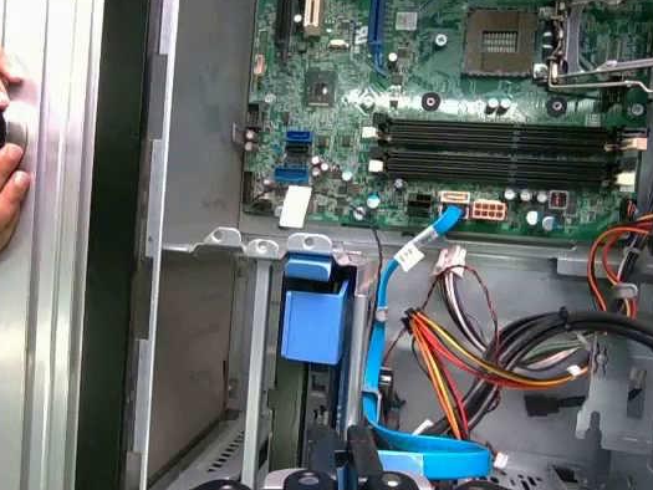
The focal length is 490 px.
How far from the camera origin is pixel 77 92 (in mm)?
379

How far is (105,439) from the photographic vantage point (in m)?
0.18

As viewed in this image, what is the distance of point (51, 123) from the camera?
1.258 ft

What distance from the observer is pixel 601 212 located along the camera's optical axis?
30.4 centimetres

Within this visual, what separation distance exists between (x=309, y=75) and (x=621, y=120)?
0.20m

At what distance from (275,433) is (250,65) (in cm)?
25.1

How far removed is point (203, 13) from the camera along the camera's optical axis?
0.27m

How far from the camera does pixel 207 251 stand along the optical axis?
211 mm

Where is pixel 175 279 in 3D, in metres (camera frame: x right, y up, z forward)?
(-0.079, -0.018, 0.256)

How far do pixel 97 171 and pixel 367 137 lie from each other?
0.19m

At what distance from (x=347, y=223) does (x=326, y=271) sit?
15.4 cm

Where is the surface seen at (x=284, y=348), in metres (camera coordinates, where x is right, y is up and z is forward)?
(-0.016, -0.040, 0.187)

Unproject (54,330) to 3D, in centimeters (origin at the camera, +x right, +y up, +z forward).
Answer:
(-22.0, -6.9, 38.6)

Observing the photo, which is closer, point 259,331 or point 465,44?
point 259,331

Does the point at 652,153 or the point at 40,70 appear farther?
the point at 40,70

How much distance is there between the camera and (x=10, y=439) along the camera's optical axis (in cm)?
38.8

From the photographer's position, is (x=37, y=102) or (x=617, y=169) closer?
(x=617, y=169)

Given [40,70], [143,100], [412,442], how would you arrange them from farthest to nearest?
[40,70], [412,442], [143,100]

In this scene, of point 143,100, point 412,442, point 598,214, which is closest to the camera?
point 143,100

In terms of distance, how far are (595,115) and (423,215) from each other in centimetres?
11.9

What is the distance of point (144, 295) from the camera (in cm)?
19.0

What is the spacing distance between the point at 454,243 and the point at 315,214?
0.09 m

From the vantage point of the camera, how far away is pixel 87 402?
18.4 centimetres
